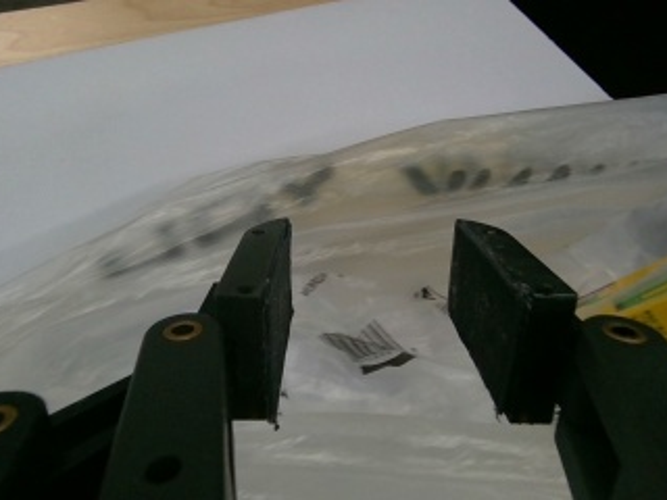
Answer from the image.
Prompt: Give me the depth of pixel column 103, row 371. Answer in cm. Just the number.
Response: 15

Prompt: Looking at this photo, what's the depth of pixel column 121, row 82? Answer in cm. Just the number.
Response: 21

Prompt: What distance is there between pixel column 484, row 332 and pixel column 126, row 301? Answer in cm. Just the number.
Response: 13

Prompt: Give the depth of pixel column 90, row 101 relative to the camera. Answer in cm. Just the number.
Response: 20

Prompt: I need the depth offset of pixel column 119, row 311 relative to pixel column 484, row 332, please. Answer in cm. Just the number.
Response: 7

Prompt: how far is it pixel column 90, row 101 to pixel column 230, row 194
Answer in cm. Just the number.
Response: 8

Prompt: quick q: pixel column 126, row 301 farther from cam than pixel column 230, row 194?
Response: No.

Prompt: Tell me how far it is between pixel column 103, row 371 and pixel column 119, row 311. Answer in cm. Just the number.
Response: 2

